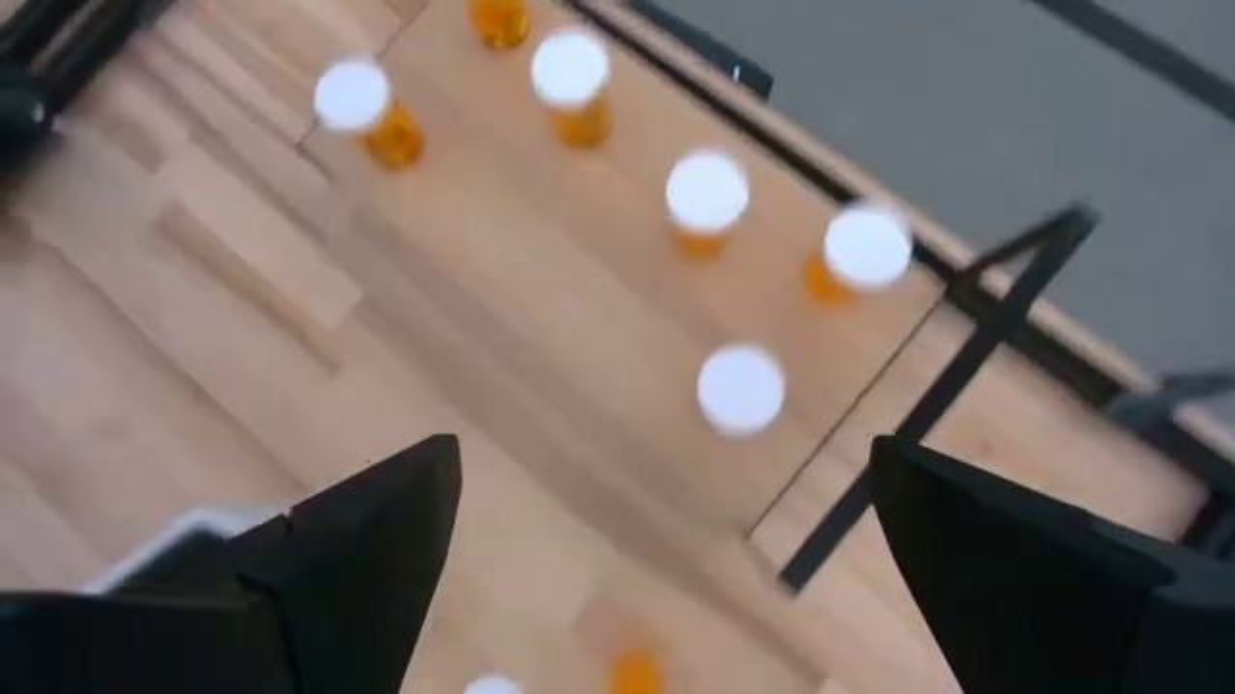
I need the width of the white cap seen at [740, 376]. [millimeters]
44 millimeters

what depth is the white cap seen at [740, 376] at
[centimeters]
32.8 centimeters

